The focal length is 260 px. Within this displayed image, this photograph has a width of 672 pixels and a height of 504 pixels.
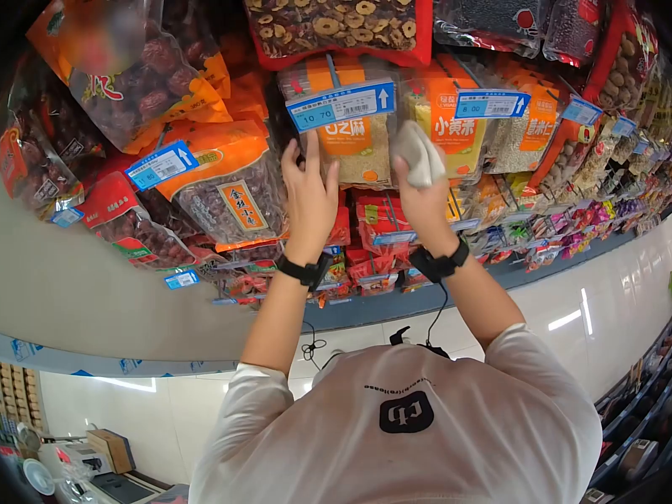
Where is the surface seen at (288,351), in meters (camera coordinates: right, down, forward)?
(-0.075, 0.160, 0.386)

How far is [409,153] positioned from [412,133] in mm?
32

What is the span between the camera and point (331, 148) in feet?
1.203

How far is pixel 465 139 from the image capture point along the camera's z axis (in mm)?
339

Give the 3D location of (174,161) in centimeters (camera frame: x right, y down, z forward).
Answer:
(-17.6, -9.8, 22.8)

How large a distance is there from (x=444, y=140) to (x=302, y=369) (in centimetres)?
137.0

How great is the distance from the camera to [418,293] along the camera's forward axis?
139.6 centimetres

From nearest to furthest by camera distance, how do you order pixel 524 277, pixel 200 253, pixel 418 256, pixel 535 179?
pixel 418 256
pixel 535 179
pixel 200 253
pixel 524 277

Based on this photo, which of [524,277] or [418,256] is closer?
[418,256]

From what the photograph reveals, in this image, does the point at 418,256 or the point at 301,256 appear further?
the point at 418,256

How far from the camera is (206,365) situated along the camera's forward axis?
0.760 meters

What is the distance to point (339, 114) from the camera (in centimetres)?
22.8

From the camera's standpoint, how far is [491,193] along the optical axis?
62.0 cm

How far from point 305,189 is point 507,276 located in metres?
1.406

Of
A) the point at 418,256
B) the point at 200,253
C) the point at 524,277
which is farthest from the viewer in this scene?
the point at 524,277

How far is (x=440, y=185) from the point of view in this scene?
31.8 cm

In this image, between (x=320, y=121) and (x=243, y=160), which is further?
(x=243, y=160)

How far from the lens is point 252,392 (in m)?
0.295

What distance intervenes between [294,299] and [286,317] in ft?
0.096

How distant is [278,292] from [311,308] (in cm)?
105.5

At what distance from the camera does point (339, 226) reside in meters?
0.645

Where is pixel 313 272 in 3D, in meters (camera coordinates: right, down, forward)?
(-0.035, 0.031, 0.395)

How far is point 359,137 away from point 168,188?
1.042ft
